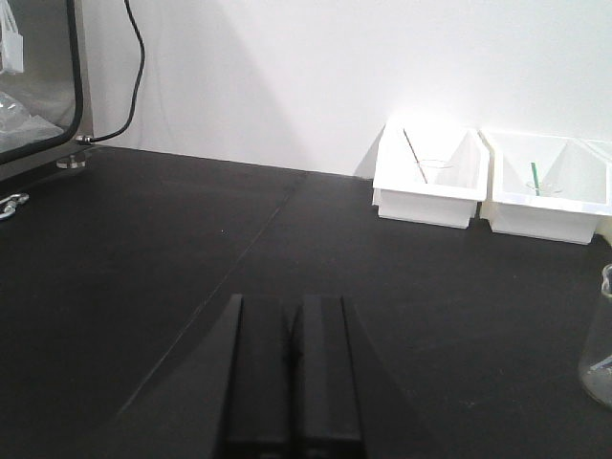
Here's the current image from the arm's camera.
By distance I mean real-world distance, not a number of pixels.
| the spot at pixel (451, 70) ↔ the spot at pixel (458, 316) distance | 19.9 inches |
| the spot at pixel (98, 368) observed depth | 14.8 inches |
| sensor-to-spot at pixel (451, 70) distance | 32.4 inches |
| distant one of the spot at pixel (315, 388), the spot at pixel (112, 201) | the spot at pixel (112, 201) |
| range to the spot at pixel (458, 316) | 18.6 inches |
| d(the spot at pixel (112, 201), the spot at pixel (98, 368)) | 15.3 inches |
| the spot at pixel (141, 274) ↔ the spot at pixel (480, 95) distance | 25.3 inches |
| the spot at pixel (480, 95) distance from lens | 32.7 inches |
